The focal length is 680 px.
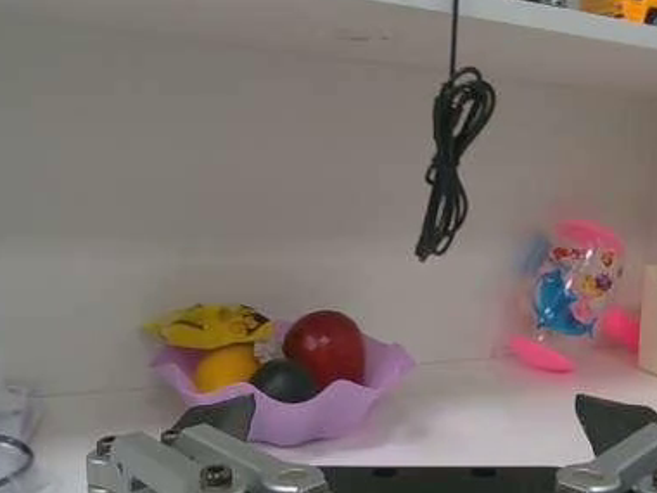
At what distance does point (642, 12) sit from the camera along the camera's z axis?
1.972ft

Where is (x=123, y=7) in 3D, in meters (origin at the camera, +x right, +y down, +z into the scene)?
(-0.149, -0.175, 0.511)

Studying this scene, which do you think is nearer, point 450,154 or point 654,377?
point 450,154

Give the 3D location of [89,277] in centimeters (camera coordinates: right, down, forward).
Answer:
(-21.6, 2.9, 63.4)

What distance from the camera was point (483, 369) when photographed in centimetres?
74.7

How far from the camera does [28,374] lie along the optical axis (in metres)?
0.625

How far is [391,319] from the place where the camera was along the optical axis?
747 millimetres

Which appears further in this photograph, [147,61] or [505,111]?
[505,111]

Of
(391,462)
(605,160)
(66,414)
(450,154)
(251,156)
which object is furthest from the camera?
(605,160)

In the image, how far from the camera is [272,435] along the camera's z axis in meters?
0.515

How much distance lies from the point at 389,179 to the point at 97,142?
0.290 meters

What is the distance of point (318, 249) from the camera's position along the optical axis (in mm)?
707

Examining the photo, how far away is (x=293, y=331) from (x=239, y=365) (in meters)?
0.062

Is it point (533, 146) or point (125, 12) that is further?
point (533, 146)

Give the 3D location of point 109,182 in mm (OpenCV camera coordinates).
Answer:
(-196, -58, 629)

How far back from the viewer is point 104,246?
63.5 cm

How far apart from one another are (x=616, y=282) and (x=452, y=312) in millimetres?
186

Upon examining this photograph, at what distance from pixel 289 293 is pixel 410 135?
21.2 centimetres

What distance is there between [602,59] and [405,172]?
0.231 meters

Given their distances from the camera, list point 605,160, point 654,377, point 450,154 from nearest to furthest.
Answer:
point 450,154, point 654,377, point 605,160

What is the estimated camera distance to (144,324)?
2.147 ft

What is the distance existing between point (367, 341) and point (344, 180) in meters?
0.173

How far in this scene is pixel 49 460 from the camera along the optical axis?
0.503 m
